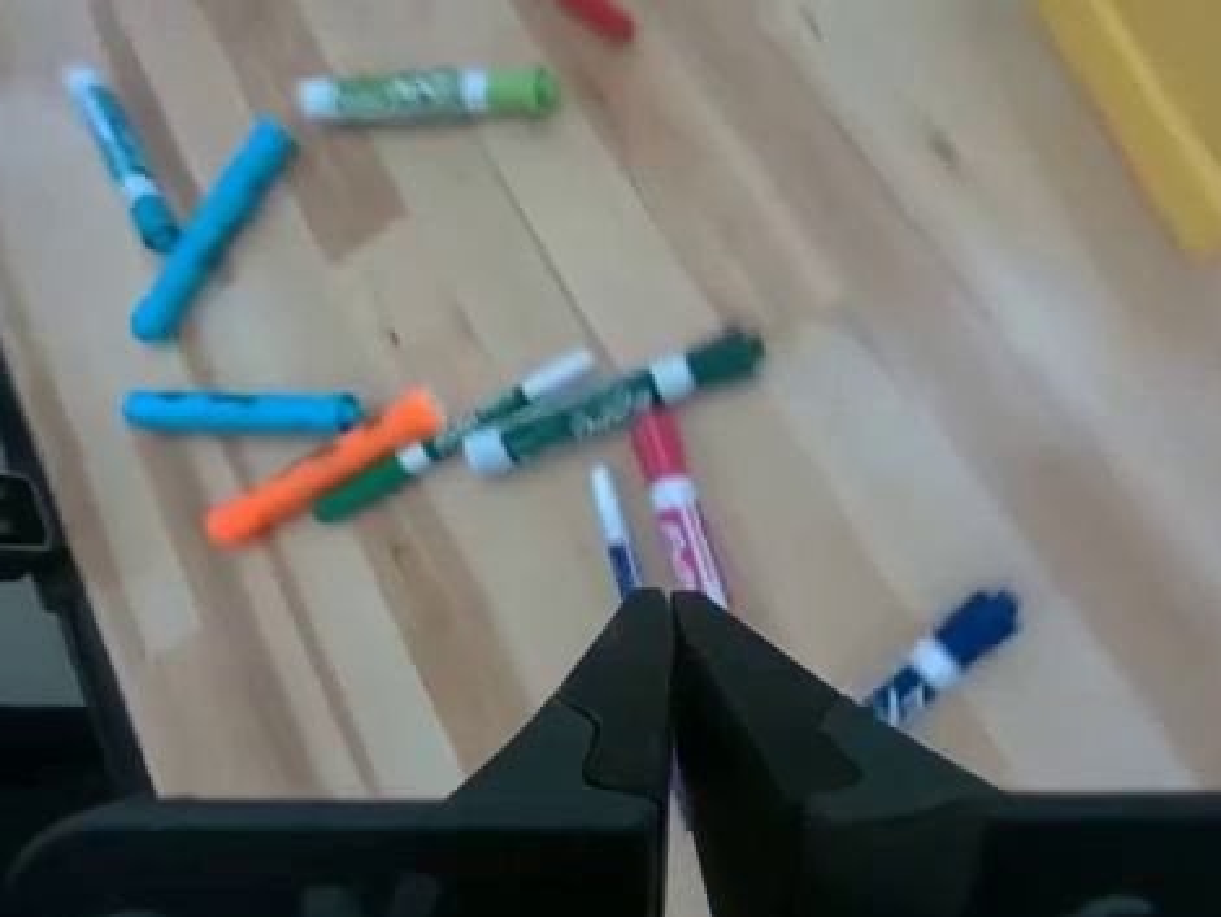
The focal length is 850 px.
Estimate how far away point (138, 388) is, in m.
0.412
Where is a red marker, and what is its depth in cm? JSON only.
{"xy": [661, 450], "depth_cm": 31.0}
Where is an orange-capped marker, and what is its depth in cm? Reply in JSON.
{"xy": [411, 419], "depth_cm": 34.5}
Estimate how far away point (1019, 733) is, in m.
0.274
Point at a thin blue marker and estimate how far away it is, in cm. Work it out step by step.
Pixel: (255, 167)
Edges: (140, 340), (283, 126)
Apparent size = √((283 − 140)² + (340 − 126)²) = 257 px
True size ≈ 12.1 cm
Depth = focal length × true size / apparent size = 850 × 12.1 / 257 = 40.0 cm
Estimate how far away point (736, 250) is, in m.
0.328
